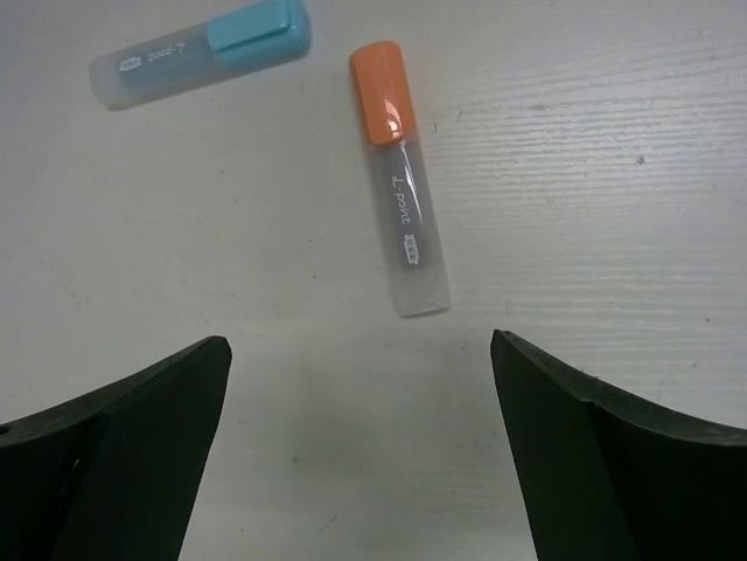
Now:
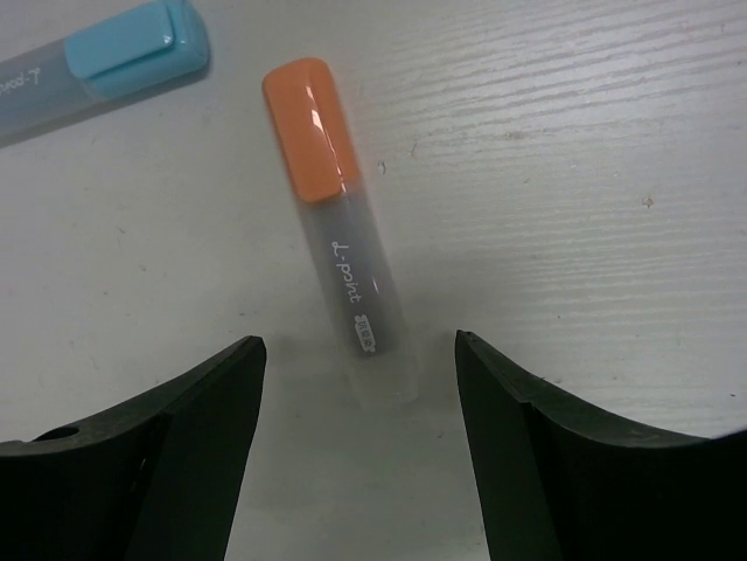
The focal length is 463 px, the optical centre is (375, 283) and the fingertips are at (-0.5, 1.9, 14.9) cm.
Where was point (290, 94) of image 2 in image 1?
[370, 65]
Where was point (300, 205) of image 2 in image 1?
[368, 150]
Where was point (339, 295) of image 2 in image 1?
[393, 219]
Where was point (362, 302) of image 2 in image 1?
[411, 224]
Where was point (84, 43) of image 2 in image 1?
[222, 24]
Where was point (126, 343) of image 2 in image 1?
[213, 262]
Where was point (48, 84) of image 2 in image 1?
[189, 54]
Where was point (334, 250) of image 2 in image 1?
[393, 183]
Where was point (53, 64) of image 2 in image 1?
[194, 40]
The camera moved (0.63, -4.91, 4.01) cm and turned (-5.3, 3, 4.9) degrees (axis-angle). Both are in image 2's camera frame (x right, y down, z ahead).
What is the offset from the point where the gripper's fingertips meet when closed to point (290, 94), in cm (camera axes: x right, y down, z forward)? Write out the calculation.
Same point in image 1: (370, 65)
Lens distortion: small
With the camera's turn undone = (370, 65) rotated by (5.3, -3, -4.9) degrees = (323, 12)
Disparity in y = 12 − 94 = -82 px
Pixels from centre = 12 − 283 = -271 px
Depth = (focal length × move down − pixels from centre × move ahead) / disparity = (463 × (-4.91) − (-271) × 4.01) / (-82) = (-2273.33 − (-1086.71)) / (-82) = -1186.62 / (-82) = 14.5 cm
Right of the camera = (x − centre x) × depth / focal length = (290 − 375) × 14.5 / 463 = -2.7 cm
Down from the camera = (y − centre y) × depth / focal length = (94 − 283) × 14.5 / 463 = -5.9 cm
From the fingertips = (right, down, depth) − fingertips = (-2.7, -5.9, 14.5) − (-0.5, 1.9, 14.9) = (-2.2, -7.8, -0.4) cm
Would the fingertips close on that exact spot? no
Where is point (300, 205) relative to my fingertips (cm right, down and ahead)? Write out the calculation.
Same point in image 1: (368, 150)
Lens distortion: small
With the camera's turn undone = (368, 150) rotated by (5.3, -3, -4.9) degrees = (329, 104)
Disparity in y = 104 − 205 = -101 px
Pixels from centre = 104 − 283 = -179 px
Depth = (focal length × move down − pixels from centre × move ahead) / disparity = (463 × (-4.91) − (-179) × 4.01) / (-101) = (-2273.33 − (-717.79)) / (-101) = -1555.54 / (-101) = 15.4 cm
Right of the camera = (x − centre x) × depth / focal length = (300 − 375) × 15.4 / 463 = -2.5 cm
Down from the camera = (y − centre y) × depth / focal length = (205 − 283) × 15.4 / 463 = -2.6 cm
From the fingertips = (right, down, depth) − fingertips = (-2.5, -2.6, 15.4) − (-0.5, 1.9, 14.9) = (-2.0, -4.5, 0.5) cm
Would the fingertips close on that exact spot? no
